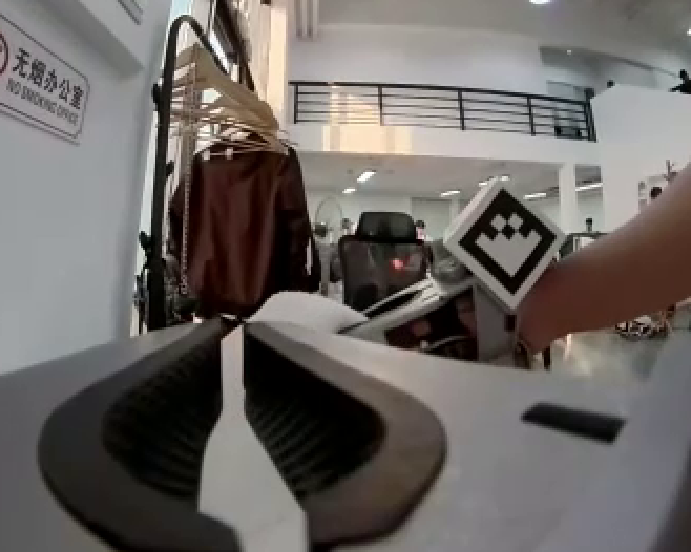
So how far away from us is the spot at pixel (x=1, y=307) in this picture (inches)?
About 9.7 inches.

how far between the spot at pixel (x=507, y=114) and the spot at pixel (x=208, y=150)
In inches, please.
That's roughly 232.3 inches.

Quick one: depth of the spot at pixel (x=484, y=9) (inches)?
188.5 inches, roughly.

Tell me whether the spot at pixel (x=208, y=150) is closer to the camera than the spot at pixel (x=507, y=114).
Yes

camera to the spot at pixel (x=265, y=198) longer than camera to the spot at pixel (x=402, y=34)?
No

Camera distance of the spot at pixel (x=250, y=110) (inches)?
Somewhere near 30.3 inches.

